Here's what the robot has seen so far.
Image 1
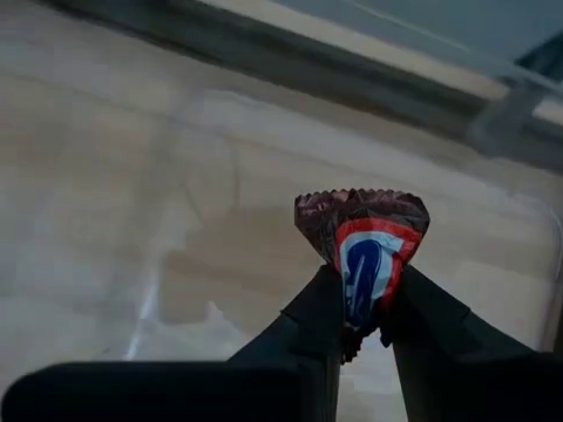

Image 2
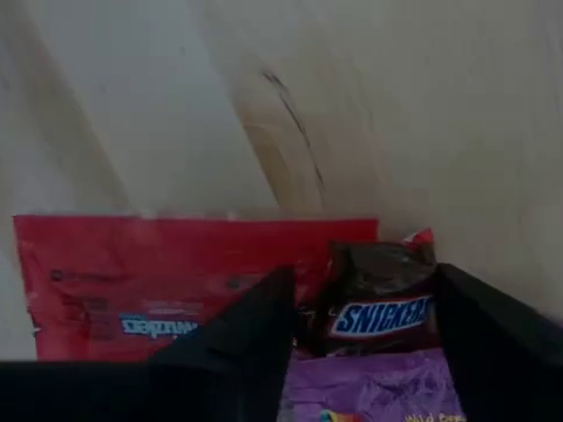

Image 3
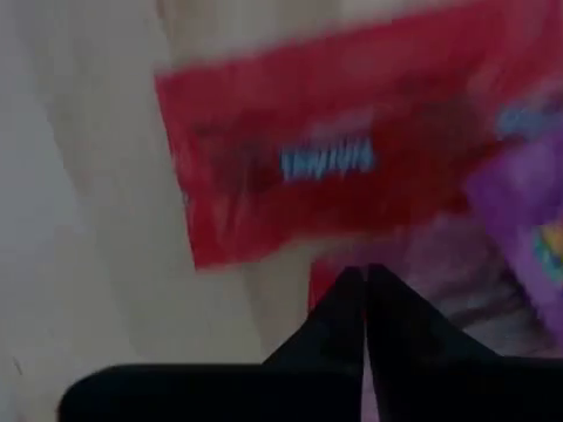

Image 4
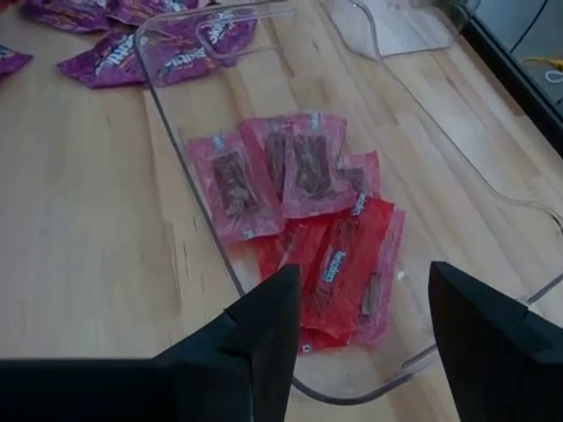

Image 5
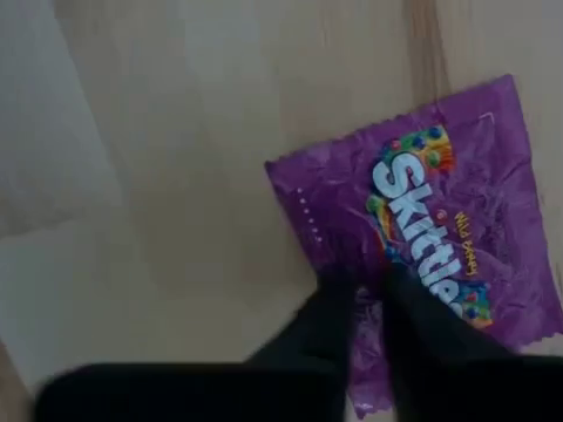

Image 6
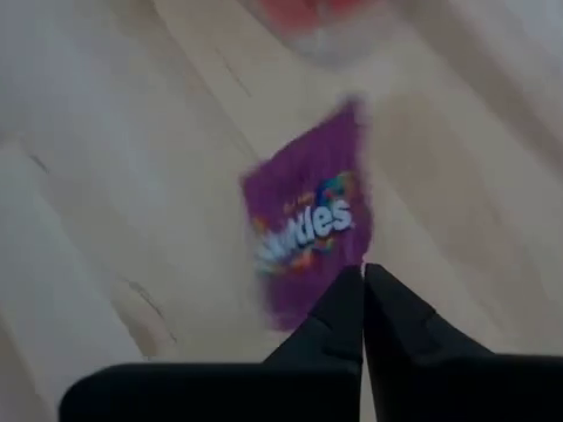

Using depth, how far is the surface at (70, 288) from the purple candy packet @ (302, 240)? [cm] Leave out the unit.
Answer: 11.2
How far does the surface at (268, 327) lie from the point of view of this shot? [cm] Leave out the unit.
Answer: 17.3
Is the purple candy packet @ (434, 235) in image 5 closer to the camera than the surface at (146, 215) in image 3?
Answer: Yep.
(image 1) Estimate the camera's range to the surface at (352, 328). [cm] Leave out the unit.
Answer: 8.3
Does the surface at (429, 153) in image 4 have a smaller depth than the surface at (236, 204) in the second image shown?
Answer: Nope.
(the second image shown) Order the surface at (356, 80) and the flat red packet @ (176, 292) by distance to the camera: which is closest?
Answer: surface at (356, 80)
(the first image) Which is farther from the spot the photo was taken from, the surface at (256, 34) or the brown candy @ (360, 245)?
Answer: surface at (256, 34)
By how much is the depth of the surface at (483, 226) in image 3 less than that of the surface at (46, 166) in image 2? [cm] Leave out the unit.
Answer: 2.5
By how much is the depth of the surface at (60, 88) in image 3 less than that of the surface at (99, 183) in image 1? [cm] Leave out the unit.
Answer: 6.3
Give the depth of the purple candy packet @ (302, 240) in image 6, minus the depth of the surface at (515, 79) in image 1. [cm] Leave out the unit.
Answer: -4.5
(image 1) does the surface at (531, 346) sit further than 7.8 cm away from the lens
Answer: Yep.
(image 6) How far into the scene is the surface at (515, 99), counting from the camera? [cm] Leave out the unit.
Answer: 19.0
